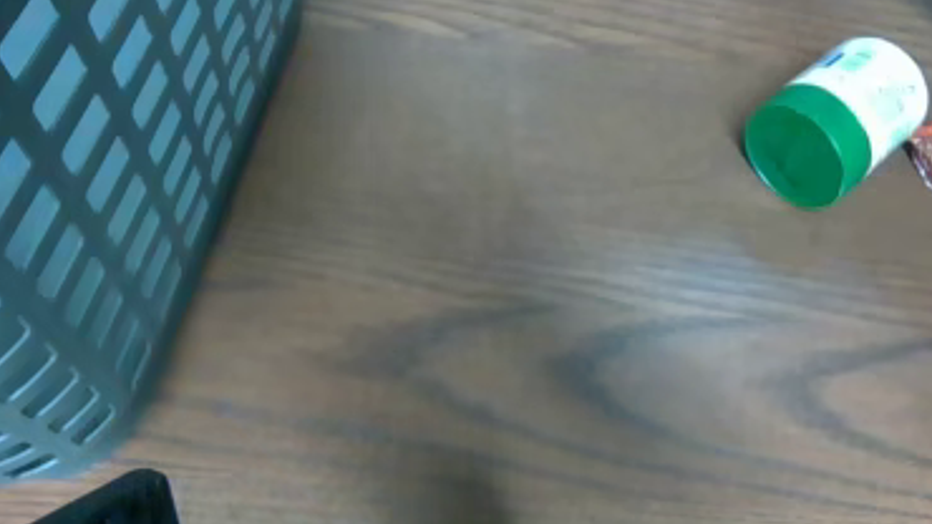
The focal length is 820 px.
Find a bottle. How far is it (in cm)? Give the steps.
Pixel: (847, 112)
Edge pixels: (768, 182), (908, 58)
Span in pixels = sqrt((908 - 768)^2 + (182 - 58)^2) = 187 px
Physical span ≈ 10.0 cm
Distance from the camera = focal length * physical span / span in pixels = 820 * 10.0 / 187 = 43.9 cm
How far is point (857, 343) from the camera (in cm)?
43.0
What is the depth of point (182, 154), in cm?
34.6
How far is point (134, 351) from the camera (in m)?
0.336
